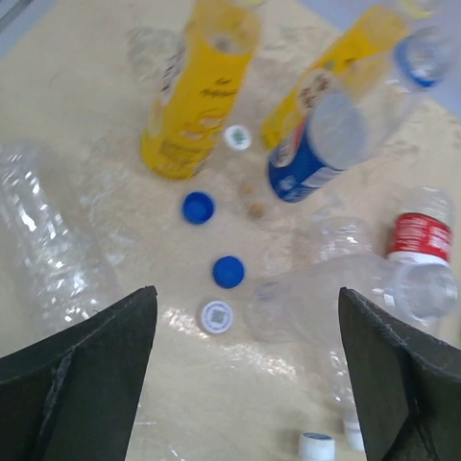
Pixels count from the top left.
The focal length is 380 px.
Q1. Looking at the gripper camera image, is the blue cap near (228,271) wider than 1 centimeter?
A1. Yes

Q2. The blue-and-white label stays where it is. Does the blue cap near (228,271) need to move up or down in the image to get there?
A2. Up

